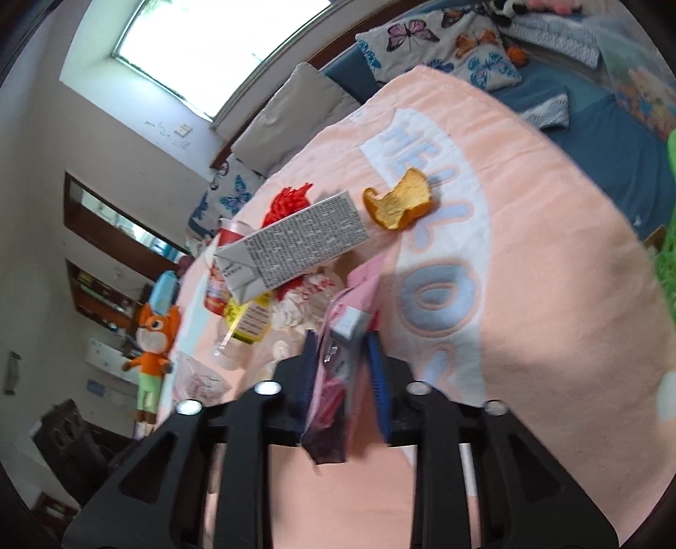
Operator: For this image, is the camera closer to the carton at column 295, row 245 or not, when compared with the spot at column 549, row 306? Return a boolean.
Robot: False
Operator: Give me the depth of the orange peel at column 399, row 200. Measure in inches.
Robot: It's 8in away.
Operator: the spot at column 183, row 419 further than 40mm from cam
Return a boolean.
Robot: True
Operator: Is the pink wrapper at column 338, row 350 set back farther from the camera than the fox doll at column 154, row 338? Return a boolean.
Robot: False
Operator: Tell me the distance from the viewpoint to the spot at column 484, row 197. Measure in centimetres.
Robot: Roughly 17cm from the viewpoint.
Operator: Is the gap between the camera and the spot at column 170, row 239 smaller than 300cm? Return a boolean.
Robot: True
